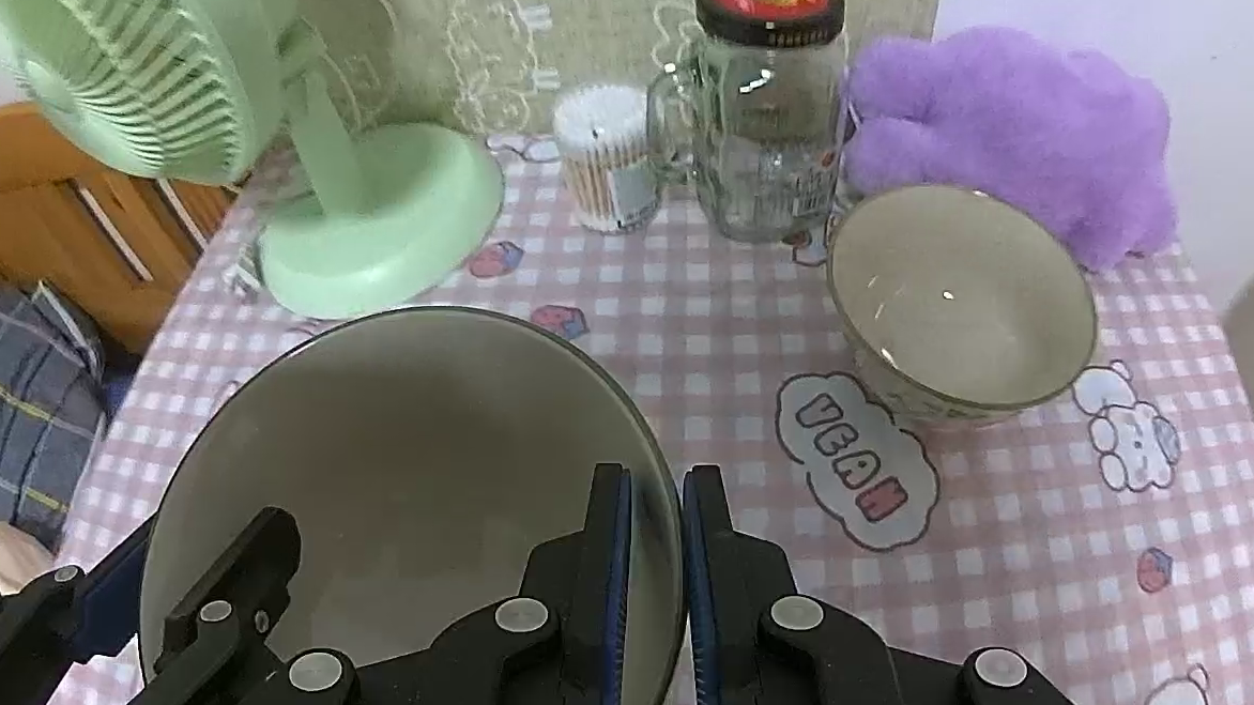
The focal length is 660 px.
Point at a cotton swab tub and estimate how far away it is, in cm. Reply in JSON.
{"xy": [602, 158], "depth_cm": 34.3}
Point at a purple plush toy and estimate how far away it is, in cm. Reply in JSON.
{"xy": [1010, 143], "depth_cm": 31.3}
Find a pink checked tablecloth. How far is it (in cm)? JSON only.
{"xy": [1030, 549], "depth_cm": 24.9}
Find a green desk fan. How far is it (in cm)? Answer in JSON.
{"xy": [227, 66], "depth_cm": 19.3}
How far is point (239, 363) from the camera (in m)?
0.343
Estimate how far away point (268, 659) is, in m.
0.093
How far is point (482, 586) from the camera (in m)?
0.160
